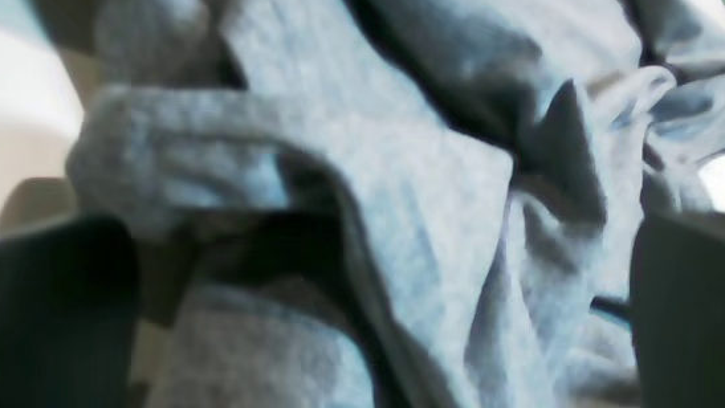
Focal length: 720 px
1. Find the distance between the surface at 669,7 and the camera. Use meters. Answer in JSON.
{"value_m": 0.370}
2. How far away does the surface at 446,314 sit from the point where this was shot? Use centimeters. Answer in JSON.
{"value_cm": 15.5}
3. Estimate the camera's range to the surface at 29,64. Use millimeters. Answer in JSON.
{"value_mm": 174}
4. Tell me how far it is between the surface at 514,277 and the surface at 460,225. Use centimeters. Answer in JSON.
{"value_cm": 3.8}
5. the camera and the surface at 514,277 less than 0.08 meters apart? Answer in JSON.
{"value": false}
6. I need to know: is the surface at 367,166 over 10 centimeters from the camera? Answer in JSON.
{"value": true}
